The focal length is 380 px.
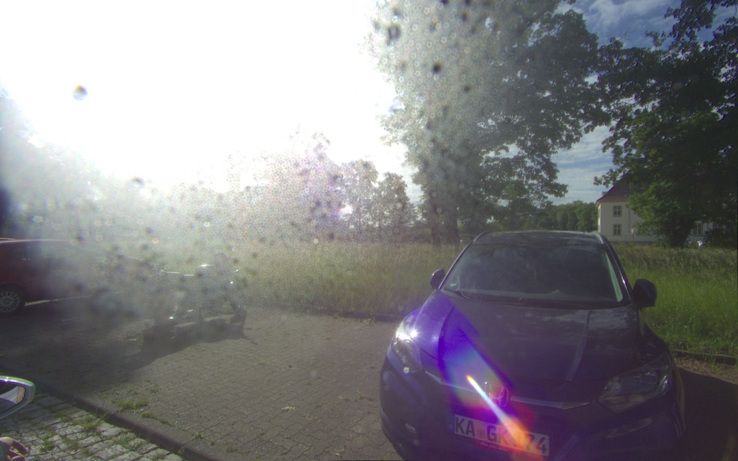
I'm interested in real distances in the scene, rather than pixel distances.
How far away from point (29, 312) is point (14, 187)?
5520 cm

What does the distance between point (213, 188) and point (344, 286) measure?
7422cm

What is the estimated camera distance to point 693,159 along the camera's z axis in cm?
1532

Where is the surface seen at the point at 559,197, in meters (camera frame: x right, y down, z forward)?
(13.37, -2.70, 26.53)

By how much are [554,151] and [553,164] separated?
5015 mm

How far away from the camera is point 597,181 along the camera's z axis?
1737 inches

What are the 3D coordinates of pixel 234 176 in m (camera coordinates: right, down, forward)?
(-21.34, -9.34, 59.53)

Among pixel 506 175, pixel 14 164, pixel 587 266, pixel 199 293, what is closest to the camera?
pixel 587 266

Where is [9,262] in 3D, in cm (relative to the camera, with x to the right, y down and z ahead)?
(-709, 48, 743)

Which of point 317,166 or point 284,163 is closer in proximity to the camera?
point 317,166

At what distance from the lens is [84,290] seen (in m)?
8.58

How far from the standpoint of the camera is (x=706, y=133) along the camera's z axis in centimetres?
1660

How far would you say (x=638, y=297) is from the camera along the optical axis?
2.77 meters

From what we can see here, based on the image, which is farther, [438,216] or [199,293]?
[438,216]

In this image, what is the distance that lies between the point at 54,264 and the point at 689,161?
69.6ft

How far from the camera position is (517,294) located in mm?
4072

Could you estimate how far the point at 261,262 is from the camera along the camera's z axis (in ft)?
31.1

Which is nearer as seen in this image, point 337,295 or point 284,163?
point 337,295

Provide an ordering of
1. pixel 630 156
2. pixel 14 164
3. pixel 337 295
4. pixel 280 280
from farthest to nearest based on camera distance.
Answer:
pixel 14 164 > pixel 630 156 > pixel 280 280 > pixel 337 295

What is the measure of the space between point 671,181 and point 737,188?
968cm

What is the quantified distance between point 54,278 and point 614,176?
162ft

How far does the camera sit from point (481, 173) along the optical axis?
86.6ft

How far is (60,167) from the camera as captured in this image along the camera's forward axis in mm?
69979
